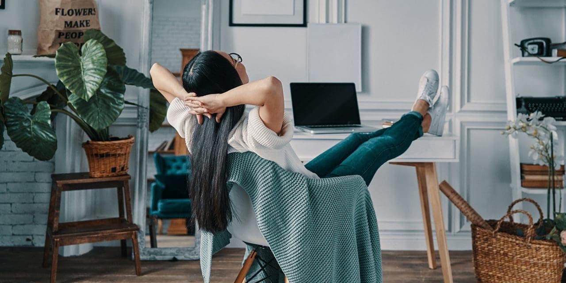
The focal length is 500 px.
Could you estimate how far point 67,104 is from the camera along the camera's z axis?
2650 millimetres

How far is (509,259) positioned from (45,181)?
264cm

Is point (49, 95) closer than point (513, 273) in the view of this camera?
No

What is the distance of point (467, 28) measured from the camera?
119 inches

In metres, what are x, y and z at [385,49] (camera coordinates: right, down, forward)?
(0.63, -0.57, 3.04)

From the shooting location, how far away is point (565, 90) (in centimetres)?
305

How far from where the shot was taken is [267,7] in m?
3.02

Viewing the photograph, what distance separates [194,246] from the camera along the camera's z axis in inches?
113

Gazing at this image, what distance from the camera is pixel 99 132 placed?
2658mm

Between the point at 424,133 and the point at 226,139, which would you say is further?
the point at 424,133

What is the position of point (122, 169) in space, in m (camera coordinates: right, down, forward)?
(-0.88, 0.15, 2.71)

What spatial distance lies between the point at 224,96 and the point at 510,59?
2.13m

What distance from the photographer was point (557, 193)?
291 cm

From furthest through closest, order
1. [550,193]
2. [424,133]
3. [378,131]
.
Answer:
[550,193], [424,133], [378,131]

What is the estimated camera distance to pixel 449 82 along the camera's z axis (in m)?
3.03

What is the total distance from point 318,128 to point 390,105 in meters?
0.65

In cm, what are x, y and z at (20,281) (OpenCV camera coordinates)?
(-129, 69, 243)

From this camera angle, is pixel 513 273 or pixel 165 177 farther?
pixel 165 177

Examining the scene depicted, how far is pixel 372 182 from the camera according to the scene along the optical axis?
10.1 ft

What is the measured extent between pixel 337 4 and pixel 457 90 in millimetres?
904

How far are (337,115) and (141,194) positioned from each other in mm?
1224

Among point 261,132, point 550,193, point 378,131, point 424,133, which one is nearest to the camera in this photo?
point 261,132

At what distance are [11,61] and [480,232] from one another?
94.8 inches
